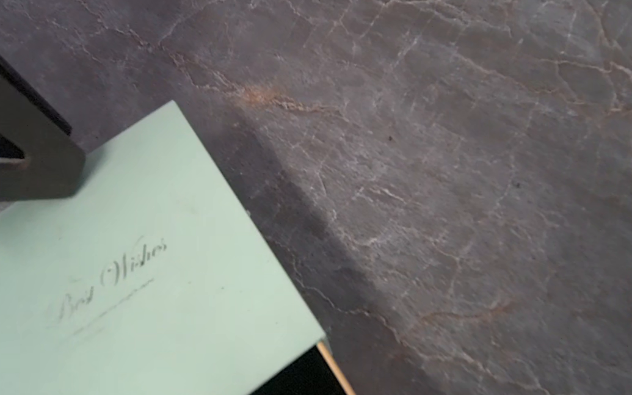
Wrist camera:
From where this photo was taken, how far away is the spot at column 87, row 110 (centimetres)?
18.8
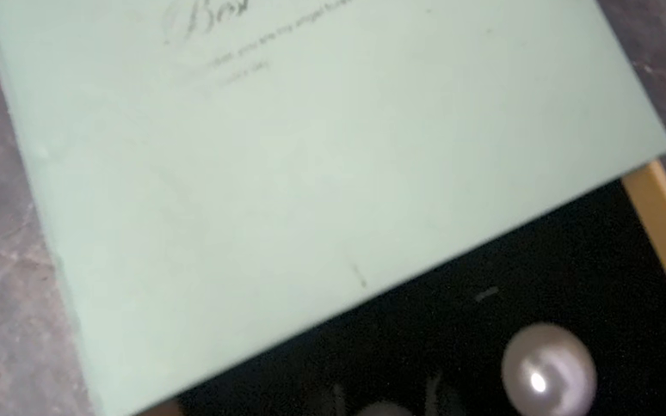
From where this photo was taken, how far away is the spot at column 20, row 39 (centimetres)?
10.3
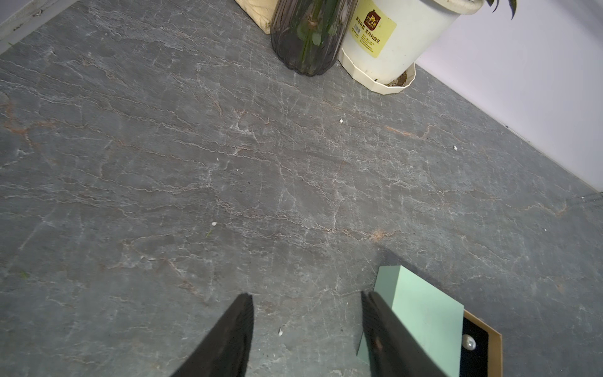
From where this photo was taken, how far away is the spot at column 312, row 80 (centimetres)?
31.6
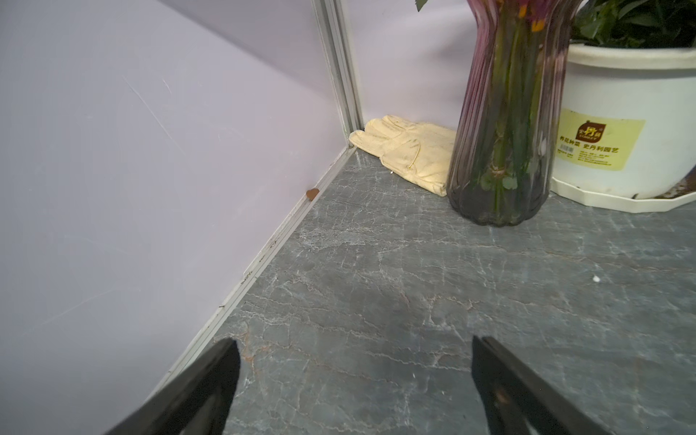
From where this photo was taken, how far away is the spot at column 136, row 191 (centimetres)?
24.3
